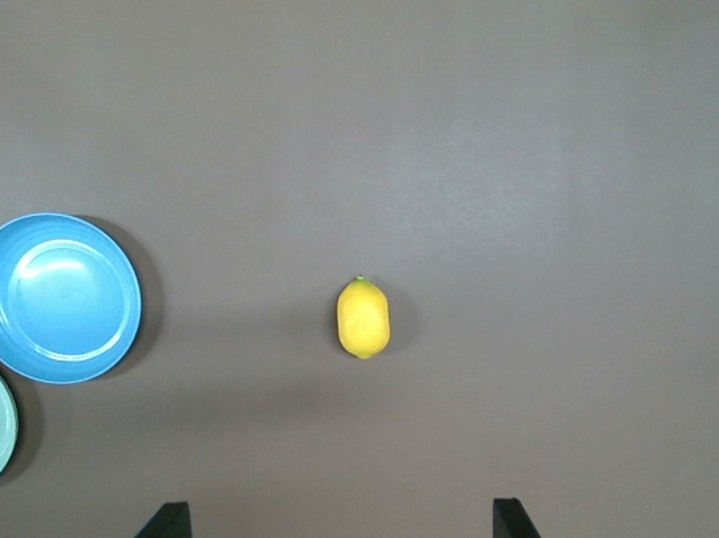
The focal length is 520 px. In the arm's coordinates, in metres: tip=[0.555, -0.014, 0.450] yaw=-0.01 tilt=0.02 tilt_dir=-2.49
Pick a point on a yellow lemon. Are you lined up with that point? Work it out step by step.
Yellow lemon: pixel (361, 318)
Spot straight below the gripper: (370, 327)
Error right in the picture: about -0.010 m
Error up in the picture: about 0.010 m
Picture right, in the arm's axes = (cos(yaw), sin(yaw)) = (cos(-0.01), sin(-0.01)) = (1.000, -0.010)
Picture up, in the arm's axes = (-sin(yaw), cos(yaw)) = (0.010, 1.000)
Move = error right * picture right + error up * picture up = -0.010 * (1.000, -0.010) + 0.010 * (0.010, 1.000) = (-0.010, 0.010) m
Target = tip + move = (0.555, -0.014) + (-0.010, 0.010) = (0.545, -0.004) m
Distance to move = sqrt((-0.010)^2 + 0.010^2) = 0.014 m
Lined up (within 0.02 m)? 0.014 < 0.02, so yes
